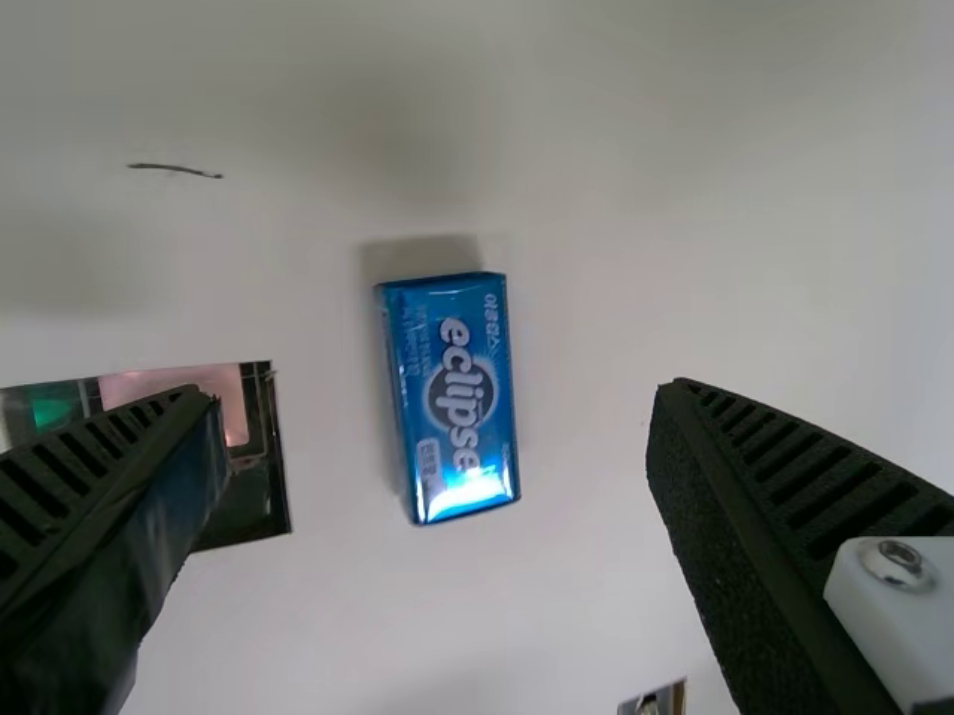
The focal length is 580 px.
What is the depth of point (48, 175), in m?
0.143
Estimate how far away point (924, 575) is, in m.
0.061
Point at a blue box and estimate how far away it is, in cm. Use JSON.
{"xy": [444, 321], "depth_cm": 16.9}
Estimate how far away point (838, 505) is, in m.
0.077
